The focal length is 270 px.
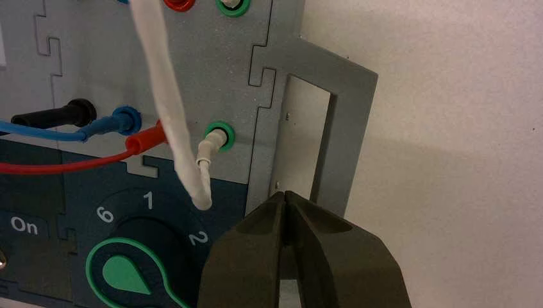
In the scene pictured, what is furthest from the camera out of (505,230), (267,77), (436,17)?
(505,230)

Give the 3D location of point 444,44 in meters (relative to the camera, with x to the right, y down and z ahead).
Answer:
(0.091, -0.058, 0.142)

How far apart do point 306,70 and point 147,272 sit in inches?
4.60

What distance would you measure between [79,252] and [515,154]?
0.834ft

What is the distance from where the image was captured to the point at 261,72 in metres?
0.115

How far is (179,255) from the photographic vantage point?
139 millimetres

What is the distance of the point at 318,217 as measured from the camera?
0.102 m

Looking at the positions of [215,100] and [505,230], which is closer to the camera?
[215,100]

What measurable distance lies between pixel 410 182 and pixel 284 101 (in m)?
0.098

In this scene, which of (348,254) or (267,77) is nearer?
(348,254)

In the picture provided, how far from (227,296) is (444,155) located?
0.477 feet

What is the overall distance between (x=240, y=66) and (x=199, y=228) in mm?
84

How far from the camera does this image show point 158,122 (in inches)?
4.84

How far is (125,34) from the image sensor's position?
4.64 inches

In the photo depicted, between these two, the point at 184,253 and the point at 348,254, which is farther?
the point at 184,253

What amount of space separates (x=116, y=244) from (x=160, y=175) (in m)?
0.037

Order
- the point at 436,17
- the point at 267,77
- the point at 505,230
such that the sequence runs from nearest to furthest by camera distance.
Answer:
the point at 267,77
the point at 436,17
the point at 505,230

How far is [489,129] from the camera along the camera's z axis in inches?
5.90

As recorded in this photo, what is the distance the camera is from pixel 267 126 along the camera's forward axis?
0.398 feet

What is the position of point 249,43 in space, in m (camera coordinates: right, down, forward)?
(-0.009, -0.046, 0.113)

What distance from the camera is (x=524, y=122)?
0.148 m

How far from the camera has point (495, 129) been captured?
150 mm

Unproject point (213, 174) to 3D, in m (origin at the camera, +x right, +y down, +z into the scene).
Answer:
(-0.028, 0.010, 0.131)
